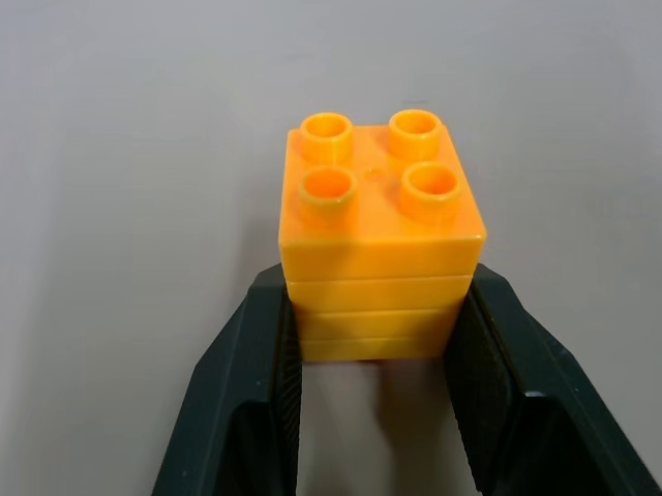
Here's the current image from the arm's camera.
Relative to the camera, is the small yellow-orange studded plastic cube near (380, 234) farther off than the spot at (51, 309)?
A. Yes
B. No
B
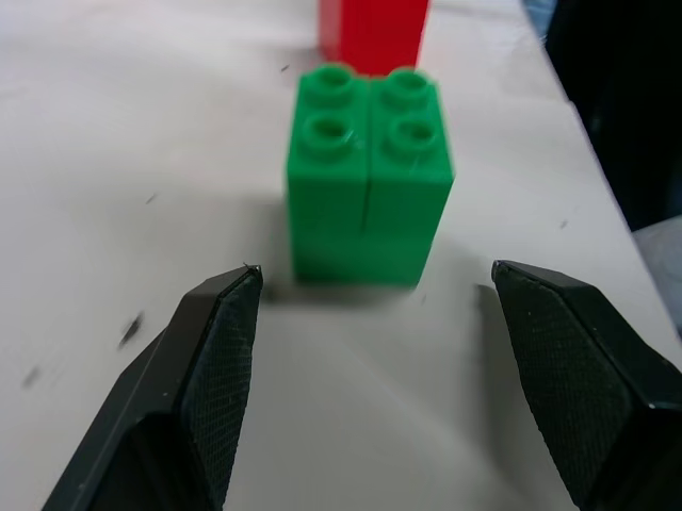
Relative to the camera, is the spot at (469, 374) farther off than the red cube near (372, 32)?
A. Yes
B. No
B
